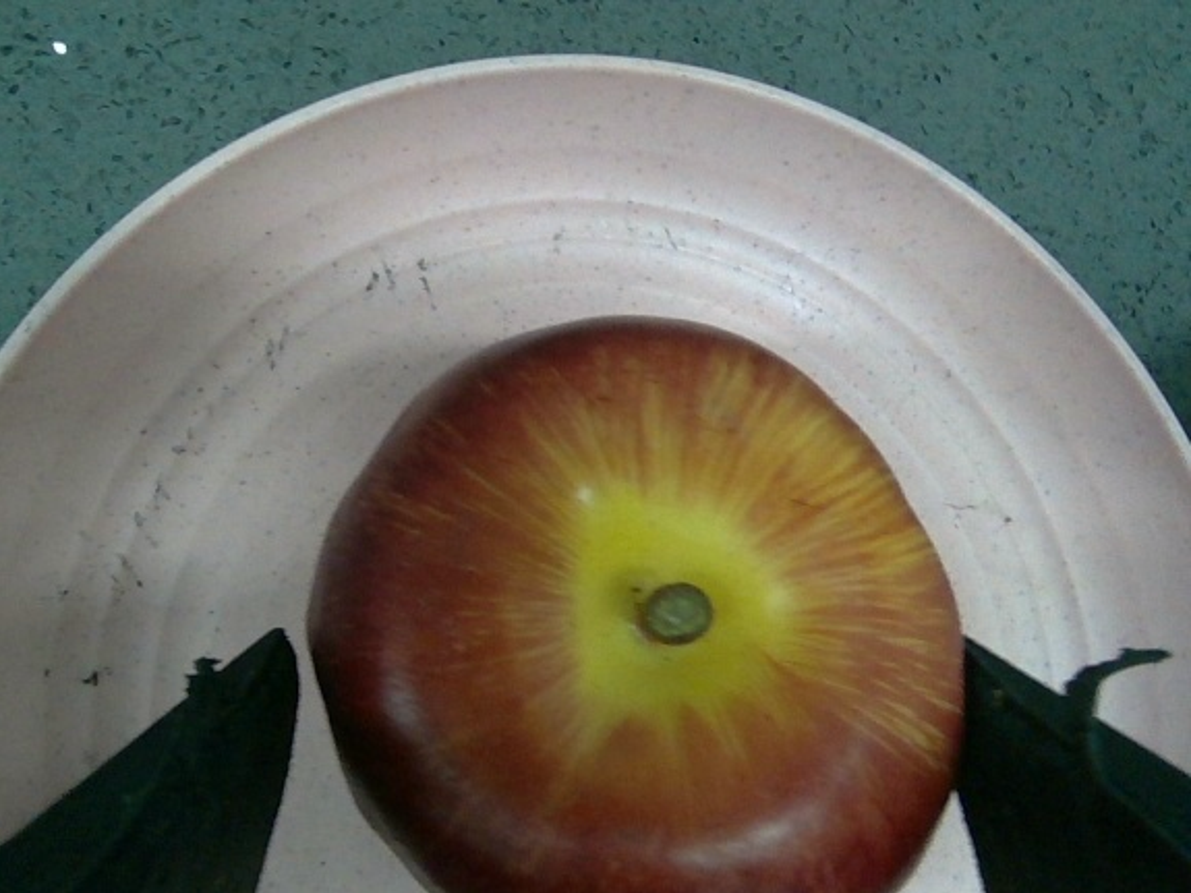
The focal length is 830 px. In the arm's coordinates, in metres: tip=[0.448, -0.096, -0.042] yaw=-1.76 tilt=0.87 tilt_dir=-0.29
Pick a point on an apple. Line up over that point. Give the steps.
Apple: at (636, 626)
Where the gripper would land: (610, 659)
Error right in the image ≈ -0.003 m
Error up in the image ≈ -0.001 m
Image right, in the arm's axes = (cos(yaw), sin(yaw)) = (cos(-1.76), sin(-1.76)) = (-0.188, -0.982)
Image up, in the arm's axes = (-sin(yaw), cos(yaw)) = (0.982, -0.188)
Move = error right · image right + error up · image up = -0.003 · (-0.188, -0.982) + (-0.001) · (0.982, -0.188) = (0.000, 0.003) m
Goal = tip + move = (0.448, -0.096) + (0.000, 0.003) = (0.448, -0.093) m
Distance to move = √(0.000² + 0.003²) = 0.003 m
Lined up before moving (within 0.02 m)? 0.003 < 0.02, so yes
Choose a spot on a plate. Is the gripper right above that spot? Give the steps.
Plate: at (135, 485)
Where the gripper would land: (610, 659)
Error right in the image ≈ -0.071 m
Error up in the image ≈ 0.031 m
Image right, in the arm's axes = (cos(yaw), sin(yaw)) = (cos(-1.76), sin(-1.76)) = (-0.188, -0.982)
Image up, in the arm's axes = (-sin(yaw), cos(yaw)) = (0.982, -0.188)
Move = error right · image right + error up · image up = -0.071 · (-0.188, -0.982) + 0.031 · (0.982, -0.188) = (0.044, 0.064) m
Goal = tip + move = (0.448, -0.096) + (0.044, 0.064) = (0.492, -0.032) m
Distance to move = √(0.044² + 0.064²) = 0.078 m
Lined up (within 0.02 m)? 0.078 ≥ 0.02, so no
